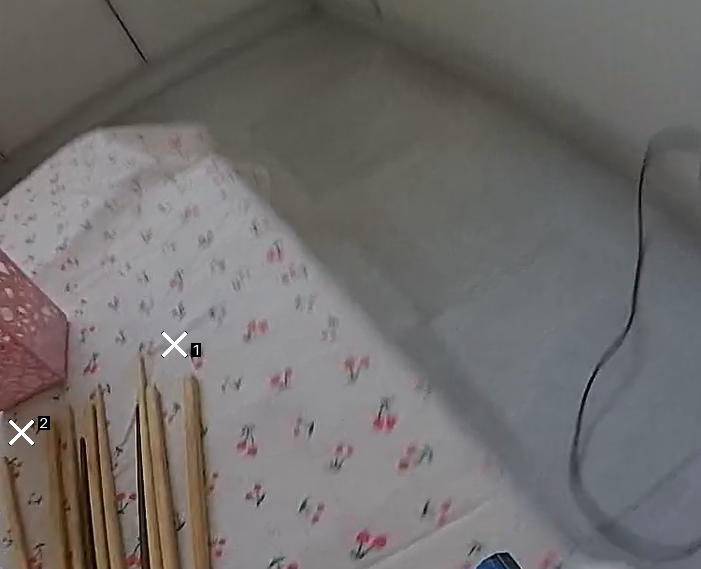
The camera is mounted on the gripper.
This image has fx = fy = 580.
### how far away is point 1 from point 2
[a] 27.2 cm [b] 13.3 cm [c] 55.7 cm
b

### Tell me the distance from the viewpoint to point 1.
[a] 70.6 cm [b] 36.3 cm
b

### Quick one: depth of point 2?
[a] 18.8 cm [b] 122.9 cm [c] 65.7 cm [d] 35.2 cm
d

